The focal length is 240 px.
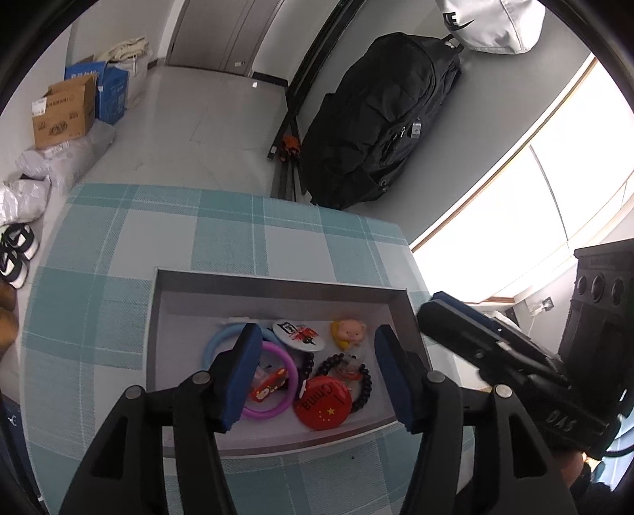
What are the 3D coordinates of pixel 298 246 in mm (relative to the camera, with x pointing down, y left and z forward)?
(-24, 19, 249)

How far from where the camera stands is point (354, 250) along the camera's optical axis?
284 millimetres

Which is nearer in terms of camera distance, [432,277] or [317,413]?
[317,413]

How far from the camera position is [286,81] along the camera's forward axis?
5.826ft

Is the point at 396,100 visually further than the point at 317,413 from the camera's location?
Yes

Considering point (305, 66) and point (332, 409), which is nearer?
point (332, 409)

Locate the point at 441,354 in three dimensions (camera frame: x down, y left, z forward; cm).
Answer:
(10.0, -14.9, 25.1)

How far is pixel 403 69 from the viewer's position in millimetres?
286

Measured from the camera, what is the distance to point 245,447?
0.123 meters

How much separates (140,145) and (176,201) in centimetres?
93.2

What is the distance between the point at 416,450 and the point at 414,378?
0.576ft

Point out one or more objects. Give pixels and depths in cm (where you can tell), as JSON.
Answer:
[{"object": "white badge", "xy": [299, 334], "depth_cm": 17.3}, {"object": "light blue ring", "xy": [214, 344]}, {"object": "red badge", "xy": [323, 404], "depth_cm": 15.7}, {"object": "purple ring", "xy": [291, 380]}, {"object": "grey box", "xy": [277, 283], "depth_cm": 14.5}]

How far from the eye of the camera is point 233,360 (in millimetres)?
85

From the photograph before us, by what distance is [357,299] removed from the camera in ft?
0.610

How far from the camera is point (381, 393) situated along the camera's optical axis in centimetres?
19.3

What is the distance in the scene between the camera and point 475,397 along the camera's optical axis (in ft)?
0.212

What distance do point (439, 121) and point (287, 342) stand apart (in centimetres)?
48.1

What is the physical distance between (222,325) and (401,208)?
43.6 centimetres
